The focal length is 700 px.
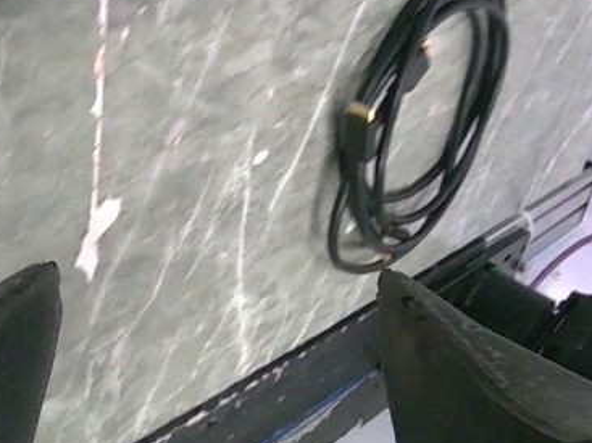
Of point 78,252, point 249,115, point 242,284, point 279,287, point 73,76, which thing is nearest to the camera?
point 73,76

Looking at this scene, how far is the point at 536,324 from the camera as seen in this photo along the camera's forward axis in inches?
20.93

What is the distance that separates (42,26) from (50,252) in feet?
0.253

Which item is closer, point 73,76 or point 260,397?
point 73,76

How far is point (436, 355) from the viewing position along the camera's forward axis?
0.105 m

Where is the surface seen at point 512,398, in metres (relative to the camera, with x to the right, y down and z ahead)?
(0.025, 0.020, 0.082)

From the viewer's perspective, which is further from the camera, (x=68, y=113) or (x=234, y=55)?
(x=234, y=55)

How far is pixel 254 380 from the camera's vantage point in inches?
15.05

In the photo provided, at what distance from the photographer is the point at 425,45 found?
33.0 cm

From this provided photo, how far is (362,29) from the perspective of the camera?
31.1 centimetres

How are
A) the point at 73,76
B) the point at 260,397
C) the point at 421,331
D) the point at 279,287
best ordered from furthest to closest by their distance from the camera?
the point at 260,397 → the point at 279,287 → the point at 73,76 → the point at 421,331

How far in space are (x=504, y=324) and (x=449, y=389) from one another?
0.463 m

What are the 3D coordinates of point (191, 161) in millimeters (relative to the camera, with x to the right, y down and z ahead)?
(-40, -23, 263)

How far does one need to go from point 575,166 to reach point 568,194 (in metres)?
0.031

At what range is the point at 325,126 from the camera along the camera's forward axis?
32.3 centimetres

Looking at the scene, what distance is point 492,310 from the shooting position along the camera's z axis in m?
0.549

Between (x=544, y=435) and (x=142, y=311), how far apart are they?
0.229 metres

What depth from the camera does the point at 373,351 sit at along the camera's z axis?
493 millimetres

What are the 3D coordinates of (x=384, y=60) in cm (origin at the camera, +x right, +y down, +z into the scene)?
(3.9, -7.3, 31.6)

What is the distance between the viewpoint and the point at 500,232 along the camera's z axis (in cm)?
60.1

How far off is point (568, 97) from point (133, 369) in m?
0.441

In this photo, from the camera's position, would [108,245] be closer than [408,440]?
No

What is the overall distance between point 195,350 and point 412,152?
0.561 feet
